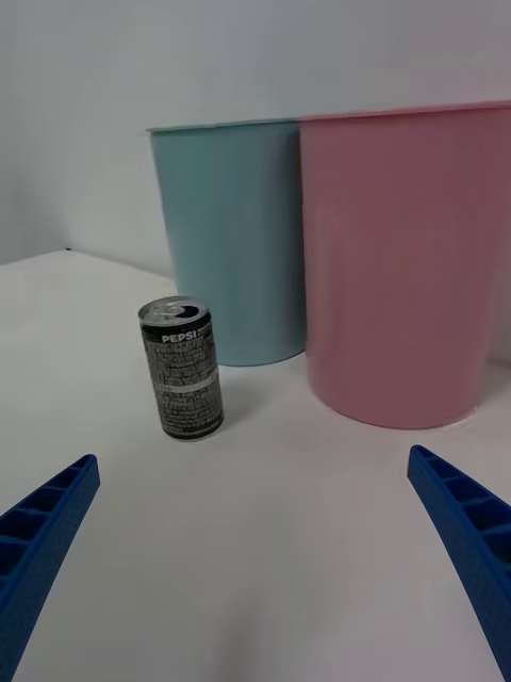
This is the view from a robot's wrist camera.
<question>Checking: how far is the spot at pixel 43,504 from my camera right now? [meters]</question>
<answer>The depth is 0.119 meters.</answer>
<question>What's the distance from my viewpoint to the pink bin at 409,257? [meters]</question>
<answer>Around 0.257 meters.</answer>
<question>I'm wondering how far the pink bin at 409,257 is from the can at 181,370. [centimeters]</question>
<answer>Roughly 16.9 centimeters.</answer>
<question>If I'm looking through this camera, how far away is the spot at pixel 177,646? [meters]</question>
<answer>Maybe 0.198 meters.</answer>
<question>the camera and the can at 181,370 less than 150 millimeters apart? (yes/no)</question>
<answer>no</answer>
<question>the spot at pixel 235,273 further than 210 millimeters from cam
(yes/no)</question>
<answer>yes</answer>
